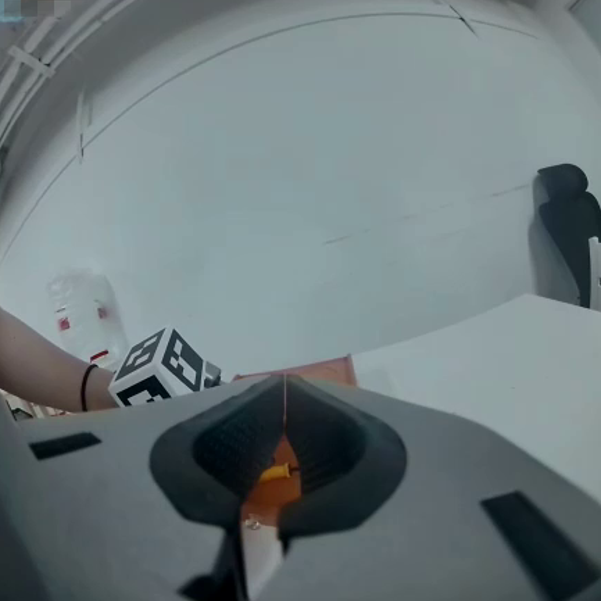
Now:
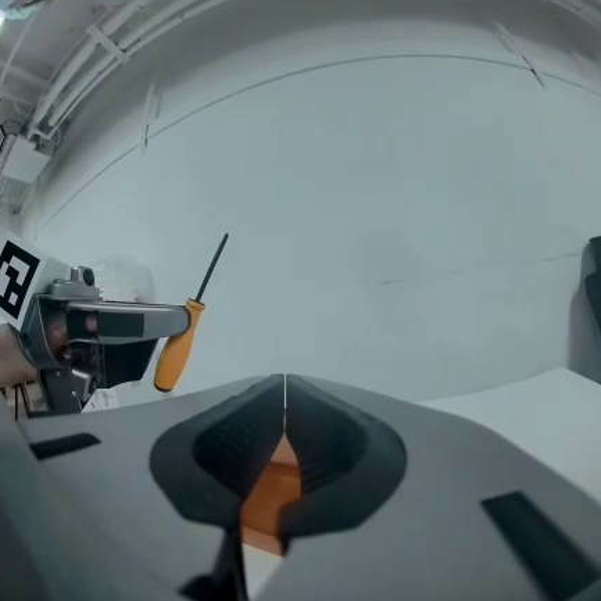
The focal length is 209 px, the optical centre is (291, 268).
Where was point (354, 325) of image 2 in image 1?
[309, 289]
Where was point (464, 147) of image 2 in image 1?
[393, 99]
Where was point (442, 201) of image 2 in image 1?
[376, 154]
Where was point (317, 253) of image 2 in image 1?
[260, 225]
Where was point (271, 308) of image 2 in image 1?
[227, 288]
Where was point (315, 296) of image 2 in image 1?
[266, 267]
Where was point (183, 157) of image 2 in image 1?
[120, 157]
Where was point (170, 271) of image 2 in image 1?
[125, 273]
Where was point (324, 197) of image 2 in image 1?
[258, 170]
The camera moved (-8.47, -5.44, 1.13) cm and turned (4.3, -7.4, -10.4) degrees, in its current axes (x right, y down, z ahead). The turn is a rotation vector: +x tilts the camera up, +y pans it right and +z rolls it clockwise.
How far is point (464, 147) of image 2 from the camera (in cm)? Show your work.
Match in image 1: (393, 99)
Lens distortion: too large to triangulate
Depth by eye ≈ 63.1 cm
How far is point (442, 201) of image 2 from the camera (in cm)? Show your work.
Match in image 1: (376, 154)
Lens distortion: too large to triangulate
Depth by eye ≈ 65.8 cm
